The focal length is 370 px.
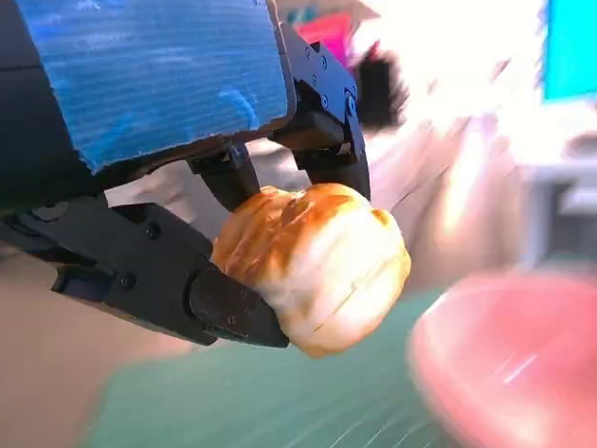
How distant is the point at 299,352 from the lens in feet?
1.27

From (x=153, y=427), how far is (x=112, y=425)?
0.125 ft

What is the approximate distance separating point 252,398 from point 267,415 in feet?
0.09

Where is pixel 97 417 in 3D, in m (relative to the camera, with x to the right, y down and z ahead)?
(-0.179, 0.172, 0.326)

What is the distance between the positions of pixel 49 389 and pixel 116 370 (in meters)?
0.06

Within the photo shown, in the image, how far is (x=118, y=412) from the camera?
0.33m

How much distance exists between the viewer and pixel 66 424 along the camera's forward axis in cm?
32.1

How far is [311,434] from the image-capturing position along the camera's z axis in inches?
11.28

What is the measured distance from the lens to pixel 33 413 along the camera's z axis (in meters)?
0.34

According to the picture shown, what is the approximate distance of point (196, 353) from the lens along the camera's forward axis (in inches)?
15.91

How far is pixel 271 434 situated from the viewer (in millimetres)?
290

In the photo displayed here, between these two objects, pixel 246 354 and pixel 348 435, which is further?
pixel 246 354

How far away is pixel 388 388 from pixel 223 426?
5.70 inches

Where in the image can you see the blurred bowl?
[515, 366]

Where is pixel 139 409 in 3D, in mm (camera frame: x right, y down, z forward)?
(-143, 167, 329)

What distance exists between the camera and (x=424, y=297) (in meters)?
0.47
